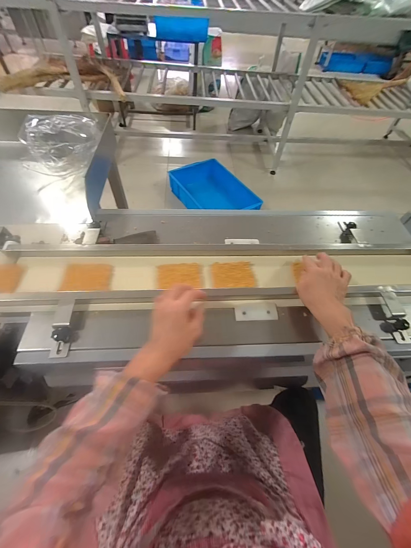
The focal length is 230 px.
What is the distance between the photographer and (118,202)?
0.966 m

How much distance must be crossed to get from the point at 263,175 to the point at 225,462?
2.335 meters

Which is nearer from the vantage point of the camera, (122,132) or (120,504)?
(120,504)

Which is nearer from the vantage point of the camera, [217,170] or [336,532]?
[336,532]

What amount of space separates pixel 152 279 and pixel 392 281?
71.3 centimetres

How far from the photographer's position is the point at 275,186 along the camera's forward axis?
227.2cm

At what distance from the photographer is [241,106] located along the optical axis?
2.387 m

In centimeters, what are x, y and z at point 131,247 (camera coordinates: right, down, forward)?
(-17.4, -6.2, 54.2)

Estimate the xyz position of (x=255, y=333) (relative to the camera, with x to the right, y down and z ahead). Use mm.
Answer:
(100, 120, 463)

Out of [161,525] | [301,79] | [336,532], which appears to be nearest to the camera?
[161,525]

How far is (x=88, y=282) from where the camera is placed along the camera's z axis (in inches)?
19.23

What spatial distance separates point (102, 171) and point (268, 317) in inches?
23.75

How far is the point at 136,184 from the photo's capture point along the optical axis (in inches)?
79.24

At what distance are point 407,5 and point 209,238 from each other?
2.342 m

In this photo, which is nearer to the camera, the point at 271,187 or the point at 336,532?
the point at 336,532

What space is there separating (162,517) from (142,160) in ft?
8.187

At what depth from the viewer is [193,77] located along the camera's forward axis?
89.73 inches

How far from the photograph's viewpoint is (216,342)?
0.468 meters

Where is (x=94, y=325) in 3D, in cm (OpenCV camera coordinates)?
(-21.5, 9.9, 44.5)

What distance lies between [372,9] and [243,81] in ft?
3.614

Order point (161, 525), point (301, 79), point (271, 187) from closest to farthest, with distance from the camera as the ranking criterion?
point (161, 525), point (301, 79), point (271, 187)

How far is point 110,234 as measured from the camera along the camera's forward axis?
55.6 centimetres

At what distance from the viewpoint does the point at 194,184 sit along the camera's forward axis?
1.832 metres
